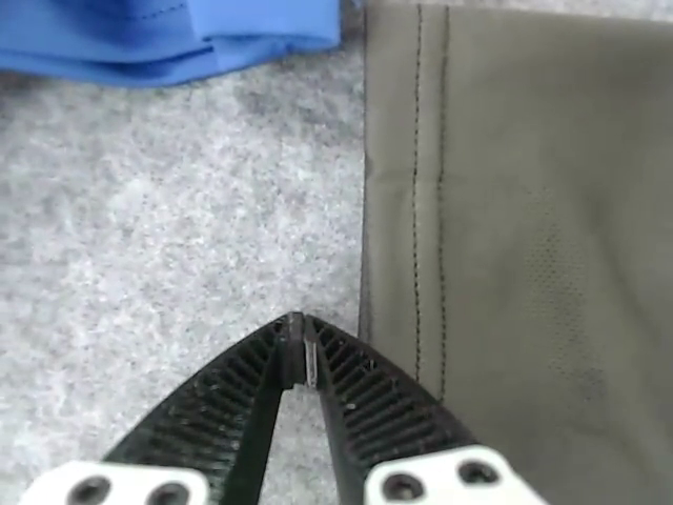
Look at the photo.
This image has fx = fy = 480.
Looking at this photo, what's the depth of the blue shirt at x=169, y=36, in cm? 11.5
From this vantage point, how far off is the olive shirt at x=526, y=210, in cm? 11.9
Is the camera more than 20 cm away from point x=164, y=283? no
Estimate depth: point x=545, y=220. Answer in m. 0.119
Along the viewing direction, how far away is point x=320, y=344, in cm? 10.9
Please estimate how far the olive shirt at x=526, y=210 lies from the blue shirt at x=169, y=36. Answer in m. 0.096
